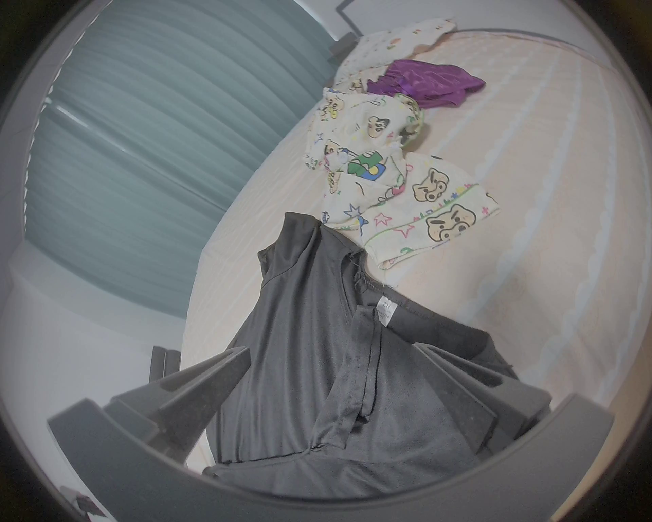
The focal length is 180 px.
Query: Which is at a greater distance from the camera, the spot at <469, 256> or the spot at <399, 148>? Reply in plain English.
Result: Of the spot at <469, 256> and the spot at <399, 148>, the more distant from the viewpoint is the spot at <399, 148>.
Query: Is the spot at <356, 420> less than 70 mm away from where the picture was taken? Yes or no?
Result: no
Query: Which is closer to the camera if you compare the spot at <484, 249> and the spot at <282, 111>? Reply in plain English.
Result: Checking the spot at <484, 249> against the spot at <282, 111>, the one with less depth is the spot at <484, 249>.
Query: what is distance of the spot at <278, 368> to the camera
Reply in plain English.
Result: From the viewpoint of this photo, the spot at <278, 368> is 222 mm away.
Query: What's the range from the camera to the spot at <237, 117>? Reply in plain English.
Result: The picture puts the spot at <237, 117> at a depth of 1001 mm.
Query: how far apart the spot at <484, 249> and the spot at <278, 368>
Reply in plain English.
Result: The distance from the spot at <484, 249> to the spot at <278, 368> is 285 mm.
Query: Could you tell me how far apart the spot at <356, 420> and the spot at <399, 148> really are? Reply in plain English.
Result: The Euclidean distance from the spot at <356, 420> to the spot at <399, 148> measures 323 mm.
